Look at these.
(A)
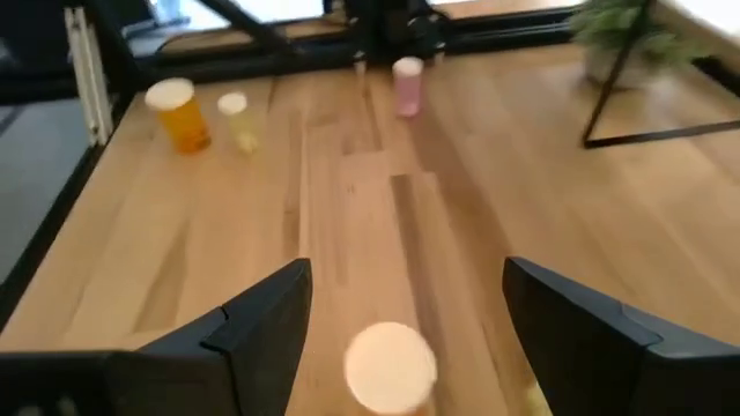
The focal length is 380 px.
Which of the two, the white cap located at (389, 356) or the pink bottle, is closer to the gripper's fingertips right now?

The white cap

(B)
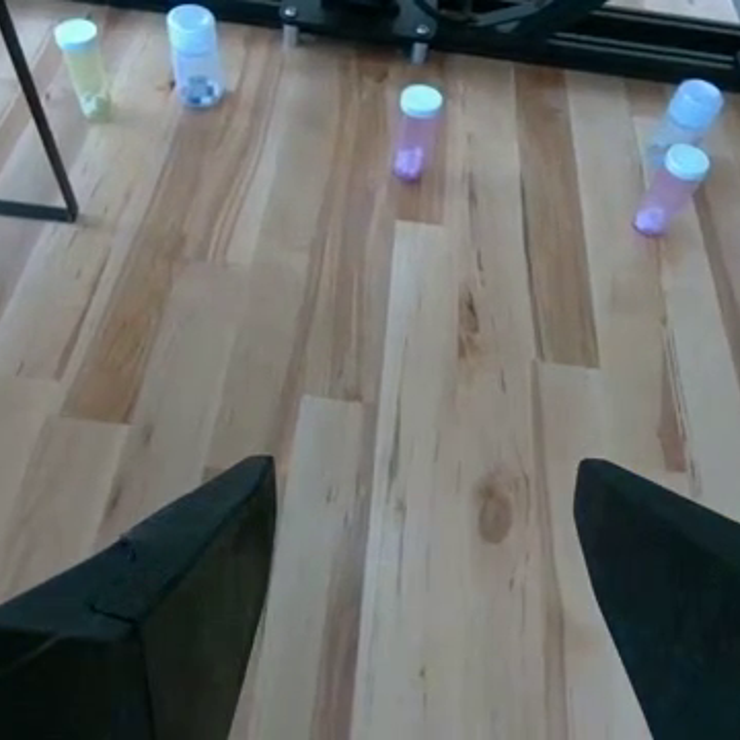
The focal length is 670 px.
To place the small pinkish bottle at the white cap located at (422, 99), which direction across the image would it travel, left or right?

Left

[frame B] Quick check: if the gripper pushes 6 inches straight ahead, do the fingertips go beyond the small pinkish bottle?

No

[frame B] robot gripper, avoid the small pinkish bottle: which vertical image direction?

Down

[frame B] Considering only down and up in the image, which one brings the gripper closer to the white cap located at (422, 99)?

Up

